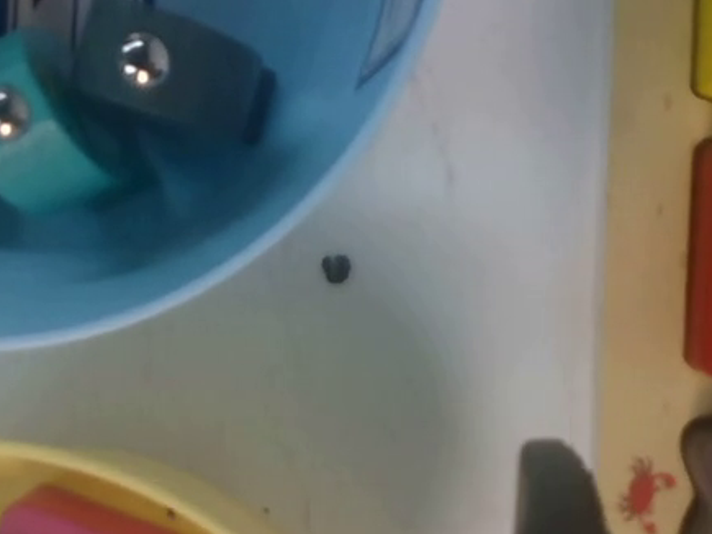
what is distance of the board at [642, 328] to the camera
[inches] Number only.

6.3

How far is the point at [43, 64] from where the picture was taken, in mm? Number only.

130

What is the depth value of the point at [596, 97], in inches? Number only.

6.4

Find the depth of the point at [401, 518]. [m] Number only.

0.167

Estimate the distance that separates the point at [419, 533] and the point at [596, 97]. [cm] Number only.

7.8

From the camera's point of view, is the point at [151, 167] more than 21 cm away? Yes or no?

no

